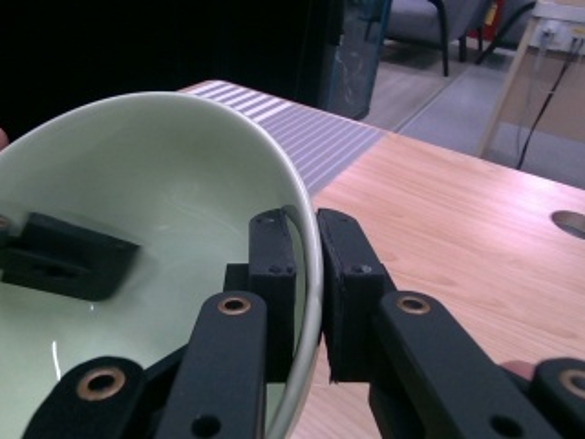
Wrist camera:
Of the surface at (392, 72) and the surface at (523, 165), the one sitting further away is the surface at (392, 72).
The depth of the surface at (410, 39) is 3.12 meters.
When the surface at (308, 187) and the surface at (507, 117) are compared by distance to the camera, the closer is the surface at (308, 187).
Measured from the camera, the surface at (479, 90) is 2.82 meters away.
